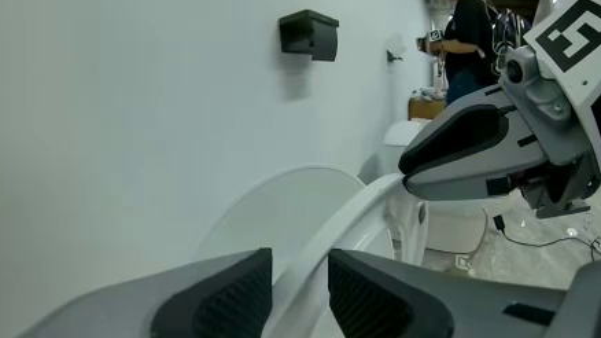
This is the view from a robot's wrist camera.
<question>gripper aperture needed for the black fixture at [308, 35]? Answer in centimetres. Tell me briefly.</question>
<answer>The real-world width of the black fixture at [308, 35] is close to 11.8cm.</answer>
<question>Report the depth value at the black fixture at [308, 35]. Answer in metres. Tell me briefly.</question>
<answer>The camera sees the black fixture at [308, 35] at a depth of 0.504m.</answer>
